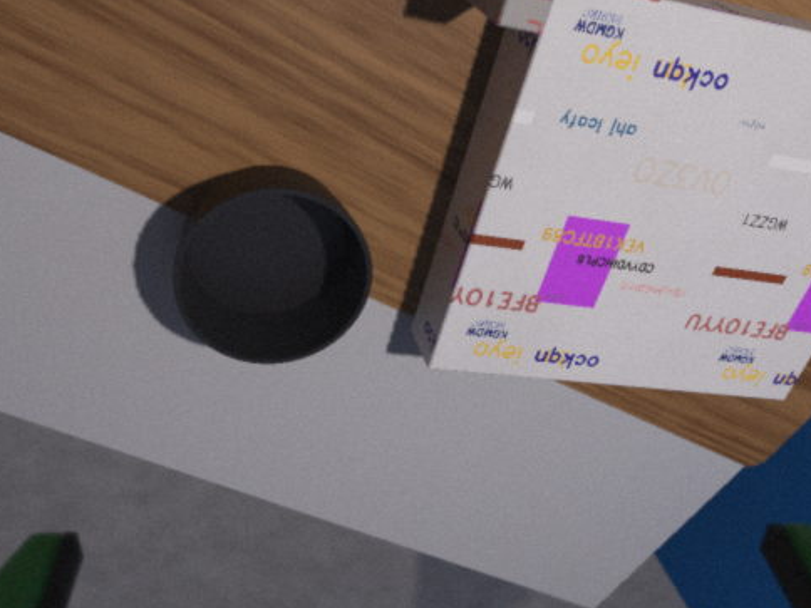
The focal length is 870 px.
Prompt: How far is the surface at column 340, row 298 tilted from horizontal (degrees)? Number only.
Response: 83

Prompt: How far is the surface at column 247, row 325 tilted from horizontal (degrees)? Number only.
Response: 81

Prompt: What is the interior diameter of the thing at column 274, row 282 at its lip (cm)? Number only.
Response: 9

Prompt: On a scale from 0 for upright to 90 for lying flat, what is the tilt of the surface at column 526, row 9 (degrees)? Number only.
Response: 90

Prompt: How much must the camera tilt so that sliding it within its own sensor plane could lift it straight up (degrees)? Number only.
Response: 56

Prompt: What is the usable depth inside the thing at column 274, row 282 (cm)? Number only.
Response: 4

